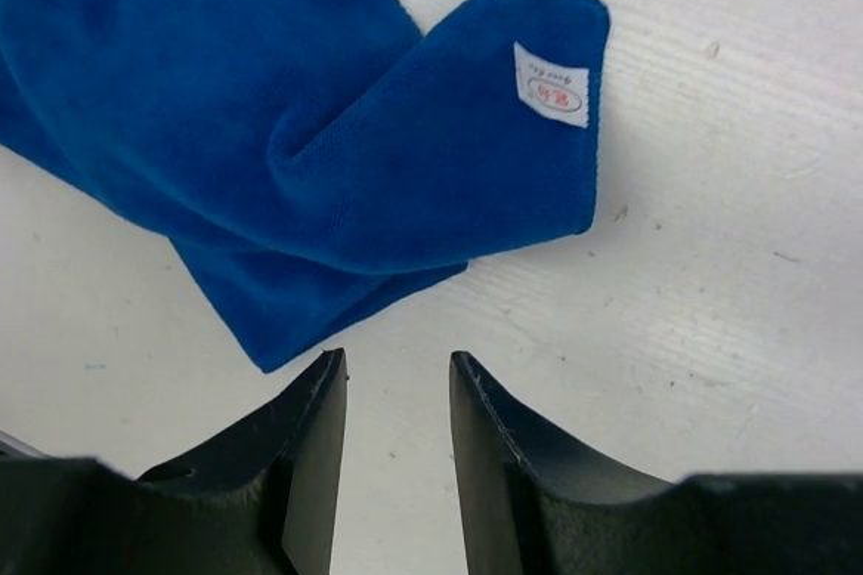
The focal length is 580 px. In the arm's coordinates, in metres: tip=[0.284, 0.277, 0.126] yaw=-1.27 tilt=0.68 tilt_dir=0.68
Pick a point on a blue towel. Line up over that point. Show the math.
Blue towel: at (240, 89)
Going straight down, the gripper lands at: (475, 272)
Offset right in the picture ~ -0.083 m
Offset up in the picture ~ 0.075 m
Picture right, in the arm's axes = (cos(yaw), sin(yaw)) = (cos(-1.27), sin(-1.27)) = (0.296, -0.955)
Picture up, in the arm's axes = (-sin(yaw), cos(yaw)) = (0.955, 0.296)
Move = offset right * picture right + offset up * picture up = -0.083 * (0.296, -0.955) + 0.075 * (0.955, 0.296) = (0.047, 0.101) m
New position = tip + move = (0.284, 0.277) + (0.047, 0.101) = (0.331, 0.378) m
Distance to move = sqrt(0.047**2 + 0.101**2) = 0.111 m
Already lined up (within 0.02 m)? 0.111 >= 0.02, so no
